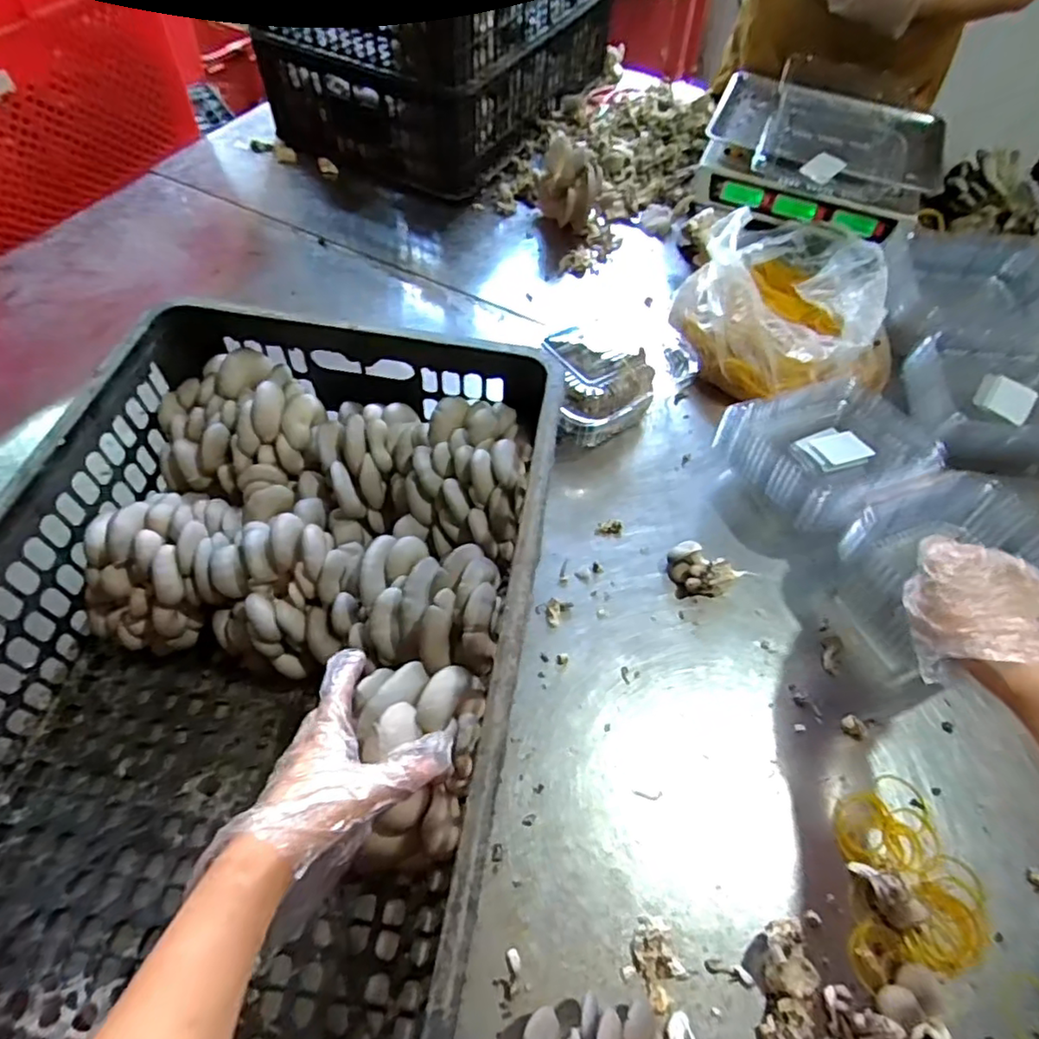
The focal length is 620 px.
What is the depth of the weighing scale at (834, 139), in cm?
98.1
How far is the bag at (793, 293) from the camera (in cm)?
82.0
